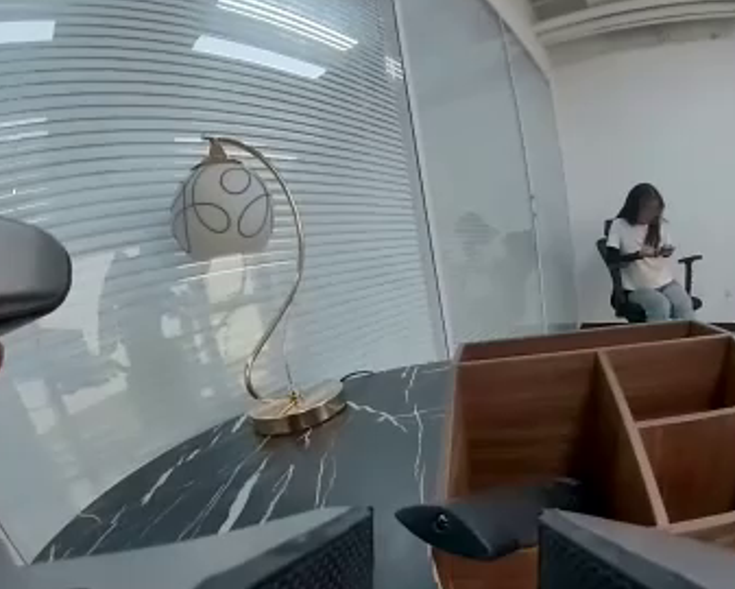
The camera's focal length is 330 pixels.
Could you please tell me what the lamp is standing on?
A dark, marble-patterned table

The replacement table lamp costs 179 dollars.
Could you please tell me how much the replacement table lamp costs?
179 dollars

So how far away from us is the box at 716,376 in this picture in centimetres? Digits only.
13.1

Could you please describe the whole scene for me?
A lamp with a curved gold stem and a round, swirl-patterned shade stands on a dark, marble-look table beside a wooden organizer with compartments. Behind the table is a glass partition with blinds, and a person in a white top sits on an office chair in the background. Dark gripper parts are visible along the bottom edge.

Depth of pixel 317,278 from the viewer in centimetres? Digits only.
73.3

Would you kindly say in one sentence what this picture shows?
The picture shows a gold-stemmed lamp and a wooden compartment box on a dark, marble-look table, with a person seated in the background.

